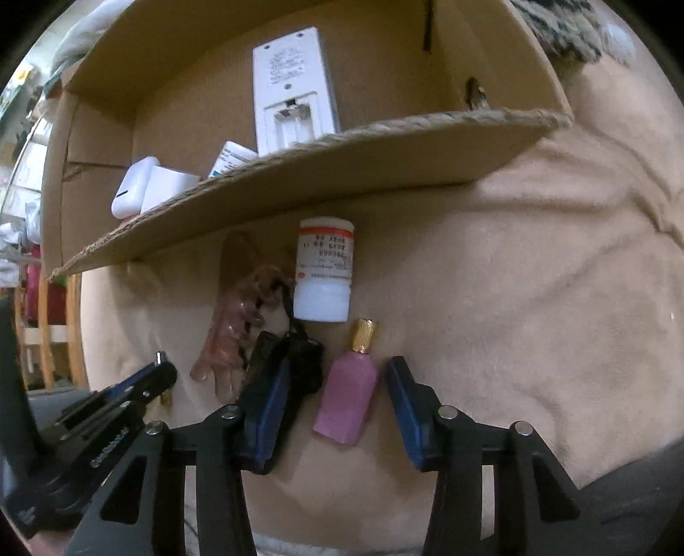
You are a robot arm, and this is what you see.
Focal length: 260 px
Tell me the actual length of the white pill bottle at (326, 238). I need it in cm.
4.8 cm.
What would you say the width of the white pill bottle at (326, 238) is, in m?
0.025 m.
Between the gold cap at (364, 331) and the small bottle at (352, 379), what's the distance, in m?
0.023 m.
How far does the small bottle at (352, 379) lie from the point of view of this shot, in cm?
11.5 cm.
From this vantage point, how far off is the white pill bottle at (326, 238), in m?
0.115 m.
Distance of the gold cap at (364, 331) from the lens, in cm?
12.0 cm.
